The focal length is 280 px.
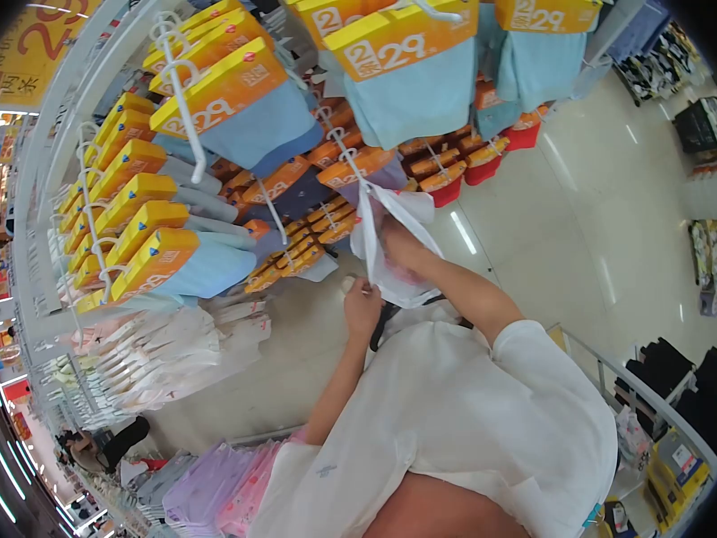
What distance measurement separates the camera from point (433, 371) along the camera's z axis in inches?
13.45

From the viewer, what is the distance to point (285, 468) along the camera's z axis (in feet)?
1.016

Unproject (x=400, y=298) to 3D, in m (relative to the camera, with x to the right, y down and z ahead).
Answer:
(0.090, 0.063, 0.591)

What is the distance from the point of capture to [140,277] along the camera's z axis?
23.5 centimetres

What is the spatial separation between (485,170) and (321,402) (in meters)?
0.808

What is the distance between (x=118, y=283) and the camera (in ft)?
0.765

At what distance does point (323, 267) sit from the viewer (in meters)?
0.870

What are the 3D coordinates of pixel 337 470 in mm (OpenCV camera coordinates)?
(-20, 210, 231)

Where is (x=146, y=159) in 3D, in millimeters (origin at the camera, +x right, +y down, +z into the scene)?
(-253, -136, 239)

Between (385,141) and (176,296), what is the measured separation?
0.369m

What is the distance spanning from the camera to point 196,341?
677 mm

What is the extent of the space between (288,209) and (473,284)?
16.78 inches

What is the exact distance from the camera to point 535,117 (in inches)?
23.56

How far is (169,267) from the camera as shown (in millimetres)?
258

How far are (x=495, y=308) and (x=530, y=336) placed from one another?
9.4 centimetres

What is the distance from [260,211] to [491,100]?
0.532m

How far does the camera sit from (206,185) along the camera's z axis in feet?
1.150

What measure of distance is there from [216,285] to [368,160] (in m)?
0.312
